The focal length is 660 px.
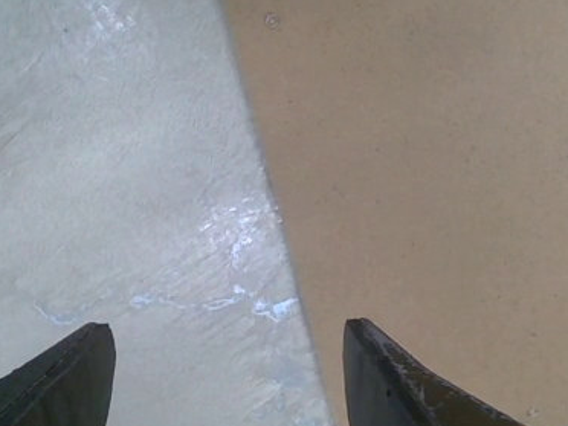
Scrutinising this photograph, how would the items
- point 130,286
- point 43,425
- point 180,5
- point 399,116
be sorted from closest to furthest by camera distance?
point 43,425 < point 180,5 < point 399,116 < point 130,286

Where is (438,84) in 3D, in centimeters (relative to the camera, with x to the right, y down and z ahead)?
(5.4, -4.5, 23.2)

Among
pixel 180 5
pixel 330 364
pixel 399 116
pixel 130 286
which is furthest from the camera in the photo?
pixel 330 364

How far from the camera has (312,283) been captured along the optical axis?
26.2cm

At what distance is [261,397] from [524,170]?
143 mm

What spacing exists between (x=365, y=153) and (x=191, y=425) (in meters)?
0.144

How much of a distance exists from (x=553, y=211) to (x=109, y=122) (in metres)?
0.170

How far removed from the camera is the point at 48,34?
0.215 metres

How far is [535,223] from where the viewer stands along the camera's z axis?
25.8 centimetres

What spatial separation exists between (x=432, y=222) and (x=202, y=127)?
9.5 cm

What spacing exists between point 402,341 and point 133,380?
4.52 inches

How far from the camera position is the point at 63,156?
233mm

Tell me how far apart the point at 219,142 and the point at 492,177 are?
10.3 centimetres

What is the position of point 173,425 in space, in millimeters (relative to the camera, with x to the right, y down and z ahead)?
(-49, 94, 288)

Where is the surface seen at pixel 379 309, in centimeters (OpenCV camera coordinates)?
(3.9, 3.9, 26.9)

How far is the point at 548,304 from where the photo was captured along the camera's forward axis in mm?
274

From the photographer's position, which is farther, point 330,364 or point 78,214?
point 330,364

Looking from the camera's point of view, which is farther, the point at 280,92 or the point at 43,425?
the point at 280,92

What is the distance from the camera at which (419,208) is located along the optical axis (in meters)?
0.251

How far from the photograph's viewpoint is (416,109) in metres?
0.235

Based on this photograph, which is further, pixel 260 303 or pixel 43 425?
pixel 260 303

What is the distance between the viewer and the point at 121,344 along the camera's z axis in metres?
0.268

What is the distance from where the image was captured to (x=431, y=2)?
0.723 feet
